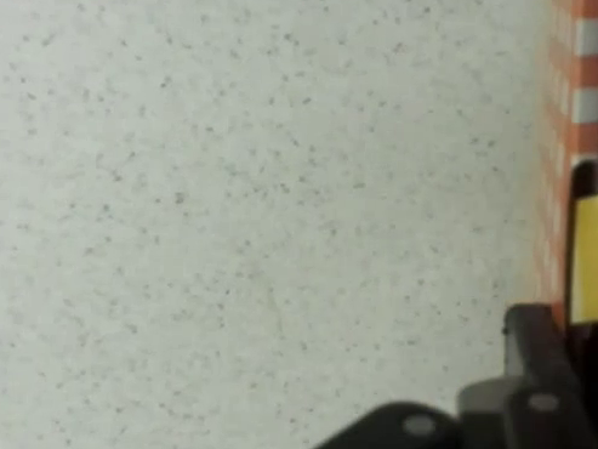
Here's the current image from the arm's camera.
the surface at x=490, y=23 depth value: 25.9 cm.
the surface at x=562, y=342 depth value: 14.6 cm.
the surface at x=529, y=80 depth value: 26.3 cm.
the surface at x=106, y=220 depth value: 29.6 cm.
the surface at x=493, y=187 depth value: 27.7 cm.
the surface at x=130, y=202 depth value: 29.3 cm.
